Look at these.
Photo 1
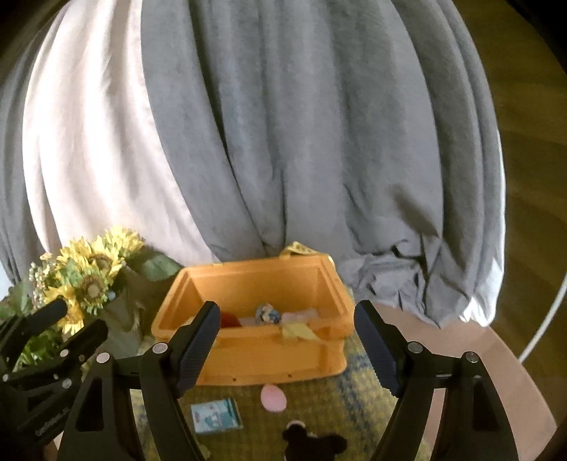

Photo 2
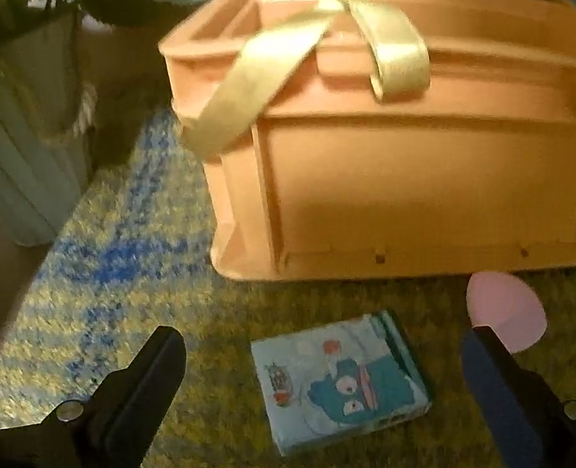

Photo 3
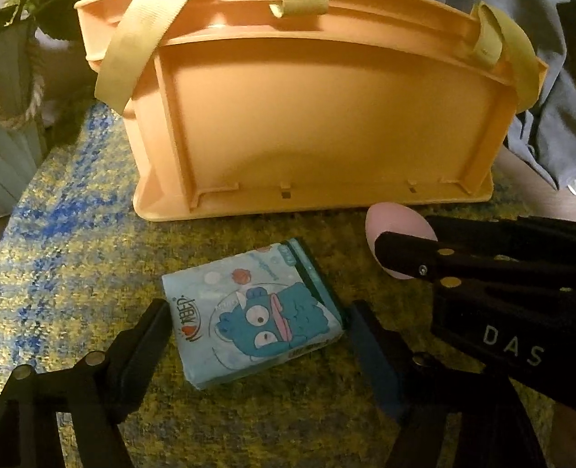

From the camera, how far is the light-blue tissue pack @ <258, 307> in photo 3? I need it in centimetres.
11.0cm
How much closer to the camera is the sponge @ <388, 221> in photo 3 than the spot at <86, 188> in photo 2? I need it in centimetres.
14.3cm
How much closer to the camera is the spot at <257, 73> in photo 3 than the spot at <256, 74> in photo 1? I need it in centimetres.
17.1cm
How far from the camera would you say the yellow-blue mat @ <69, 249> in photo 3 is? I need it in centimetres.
14.6cm
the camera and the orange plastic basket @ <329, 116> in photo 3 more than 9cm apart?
Yep
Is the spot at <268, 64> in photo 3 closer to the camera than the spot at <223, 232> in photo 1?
Yep
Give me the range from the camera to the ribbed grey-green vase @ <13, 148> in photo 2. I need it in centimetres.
21.4cm
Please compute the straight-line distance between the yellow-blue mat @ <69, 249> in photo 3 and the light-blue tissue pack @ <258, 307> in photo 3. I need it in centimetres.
14.0cm
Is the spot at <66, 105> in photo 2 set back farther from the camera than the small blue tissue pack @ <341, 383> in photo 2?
Yep
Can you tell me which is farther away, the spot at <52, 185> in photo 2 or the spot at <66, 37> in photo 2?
The spot at <52, 185> in photo 2
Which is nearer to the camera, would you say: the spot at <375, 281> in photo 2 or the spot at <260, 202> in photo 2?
The spot at <260, 202> in photo 2
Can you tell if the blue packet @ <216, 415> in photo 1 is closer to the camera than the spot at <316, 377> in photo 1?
Yep
